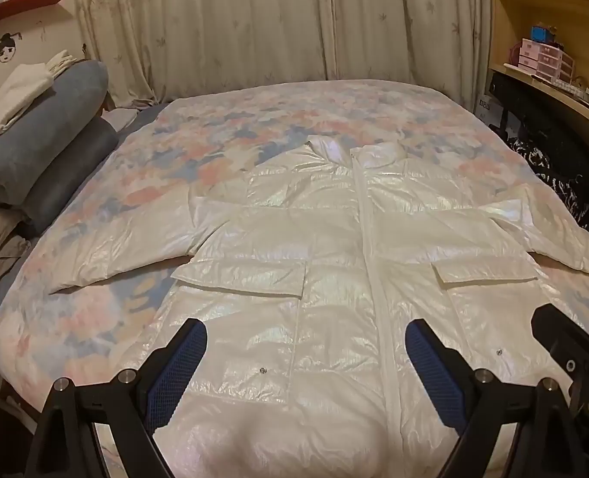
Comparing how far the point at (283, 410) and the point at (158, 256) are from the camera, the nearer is the point at (283, 410).
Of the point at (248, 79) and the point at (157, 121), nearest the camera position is the point at (157, 121).
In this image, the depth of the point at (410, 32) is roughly forty-five inches.
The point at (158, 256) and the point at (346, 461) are sixteen inches apart.
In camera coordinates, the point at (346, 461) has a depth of seven inches.
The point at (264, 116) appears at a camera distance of thirty-nine inches.
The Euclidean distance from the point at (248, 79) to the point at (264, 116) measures thirty inches.
